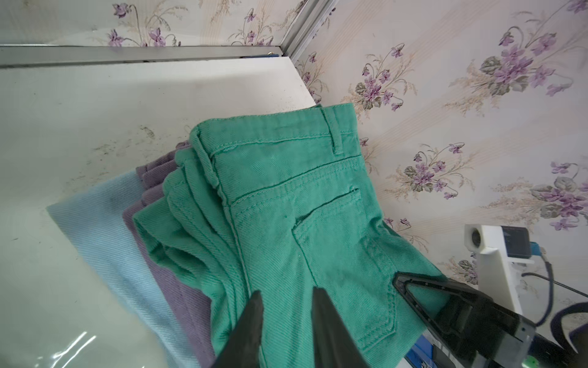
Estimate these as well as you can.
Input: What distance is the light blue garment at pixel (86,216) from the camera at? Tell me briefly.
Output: 6.3 inches or so.
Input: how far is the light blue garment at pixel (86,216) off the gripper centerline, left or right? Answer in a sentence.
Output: It's 6.3 inches to the left.
